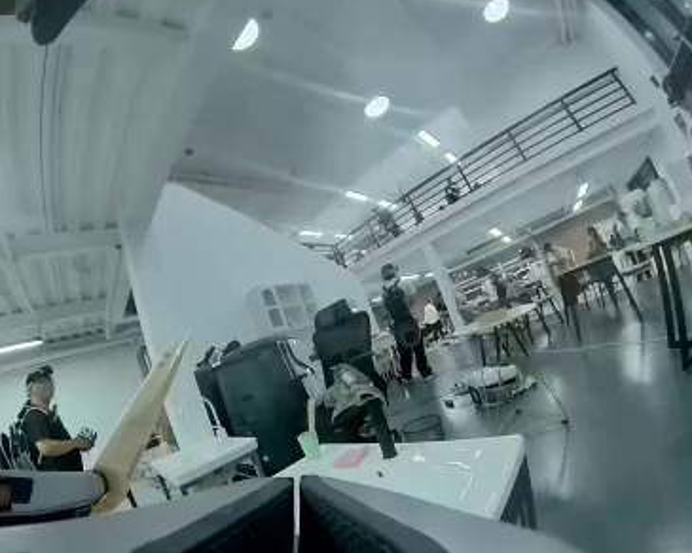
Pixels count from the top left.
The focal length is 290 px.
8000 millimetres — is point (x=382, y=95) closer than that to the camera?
Yes

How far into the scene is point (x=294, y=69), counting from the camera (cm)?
I'd say 468.5 centimetres.

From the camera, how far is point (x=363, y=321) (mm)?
About 2057 millimetres from the camera.

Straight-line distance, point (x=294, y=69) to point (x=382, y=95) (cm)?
Somewhere around 202.8 centimetres.

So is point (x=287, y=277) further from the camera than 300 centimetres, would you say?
Yes

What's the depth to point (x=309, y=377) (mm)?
Close to 2098 millimetres.

